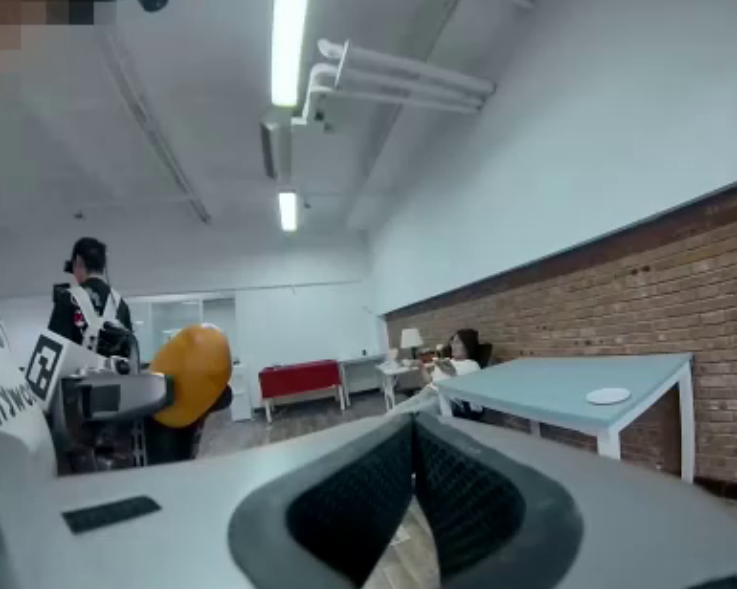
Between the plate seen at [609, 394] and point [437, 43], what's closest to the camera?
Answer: plate seen at [609, 394]
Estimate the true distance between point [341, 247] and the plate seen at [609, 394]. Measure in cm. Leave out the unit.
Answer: 491.1
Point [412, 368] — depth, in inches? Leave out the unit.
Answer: 102.3
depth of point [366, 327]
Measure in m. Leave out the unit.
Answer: 5.211
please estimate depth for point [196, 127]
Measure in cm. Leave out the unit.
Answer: 263.7
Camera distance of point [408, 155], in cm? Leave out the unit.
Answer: 315.4
